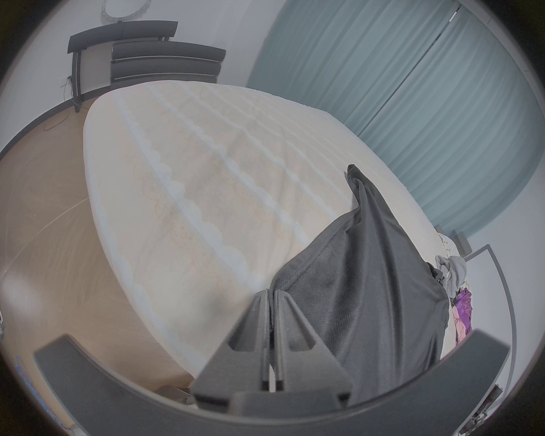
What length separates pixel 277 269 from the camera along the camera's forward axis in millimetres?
128

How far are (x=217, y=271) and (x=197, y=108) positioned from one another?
0.943ft

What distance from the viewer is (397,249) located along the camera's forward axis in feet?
0.813

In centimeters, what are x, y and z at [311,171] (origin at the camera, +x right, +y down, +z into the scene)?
(6.9, -8.2, 25.1)

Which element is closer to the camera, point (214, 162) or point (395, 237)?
point (214, 162)

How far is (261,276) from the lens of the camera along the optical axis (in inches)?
4.70

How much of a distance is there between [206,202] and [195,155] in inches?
2.77

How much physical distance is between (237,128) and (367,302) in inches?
12.43

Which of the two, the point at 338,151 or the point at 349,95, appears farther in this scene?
the point at 349,95

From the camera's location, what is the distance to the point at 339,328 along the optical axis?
106 mm

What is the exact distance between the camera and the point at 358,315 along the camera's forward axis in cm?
11.5

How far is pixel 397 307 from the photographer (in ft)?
0.485

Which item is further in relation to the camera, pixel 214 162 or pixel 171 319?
pixel 214 162

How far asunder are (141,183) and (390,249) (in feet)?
1.131

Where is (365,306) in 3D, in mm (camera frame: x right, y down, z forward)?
(105, 100, 135)

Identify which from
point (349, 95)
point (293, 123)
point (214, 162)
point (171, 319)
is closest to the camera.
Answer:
point (171, 319)

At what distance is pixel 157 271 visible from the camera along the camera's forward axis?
8.7 centimetres

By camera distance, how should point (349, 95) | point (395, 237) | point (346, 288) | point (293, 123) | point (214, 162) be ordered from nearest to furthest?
point (346, 288)
point (214, 162)
point (395, 237)
point (293, 123)
point (349, 95)

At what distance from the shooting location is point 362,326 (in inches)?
4.58

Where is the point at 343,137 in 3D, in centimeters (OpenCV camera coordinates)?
(34.1, -38.5, 61.8)

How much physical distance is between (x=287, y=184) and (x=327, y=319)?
165 millimetres

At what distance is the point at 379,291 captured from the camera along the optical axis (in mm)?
157

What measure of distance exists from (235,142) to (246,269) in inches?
7.09
